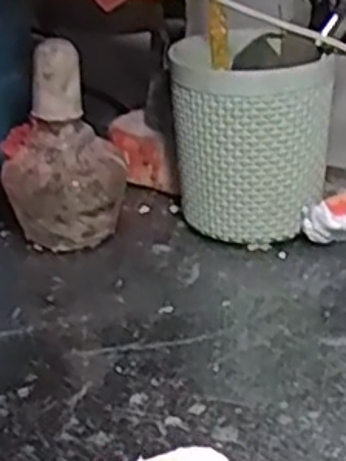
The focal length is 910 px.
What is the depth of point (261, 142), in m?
0.504
